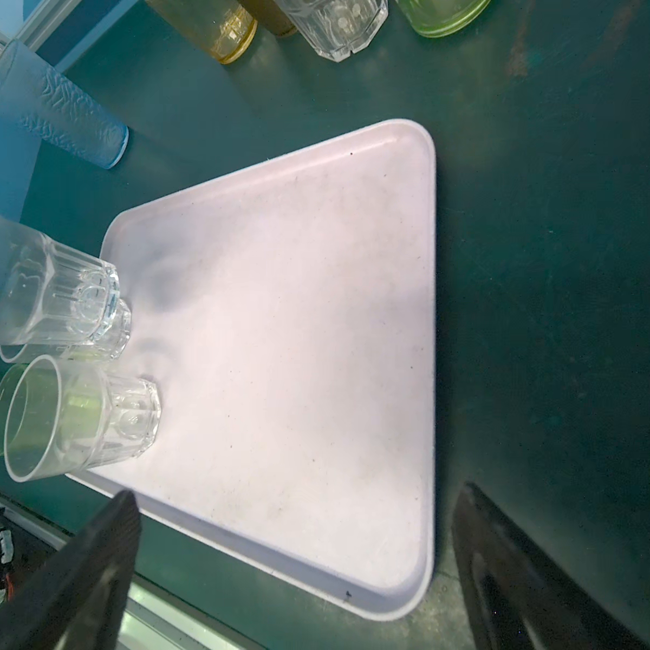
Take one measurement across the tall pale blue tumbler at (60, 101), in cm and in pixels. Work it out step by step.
Real size ≈ 7.2 cm
Edge pixels: (42, 138), (71, 82)
Size in pixels = √((71 − 42)² + (138 − 82)²) = 63 px
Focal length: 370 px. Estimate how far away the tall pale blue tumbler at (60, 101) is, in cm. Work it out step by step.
Distance = focal length × real size / size in pixels = 370 × 7.2 / 63 = 42.3 cm
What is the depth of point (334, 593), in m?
0.19
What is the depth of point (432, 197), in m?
0.22
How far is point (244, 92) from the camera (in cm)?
36.9
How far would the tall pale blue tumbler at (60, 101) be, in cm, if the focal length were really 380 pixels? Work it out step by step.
Distance = focal length × real size / size in pixels = 380 × 7.2 / 63 = 43.4 cm
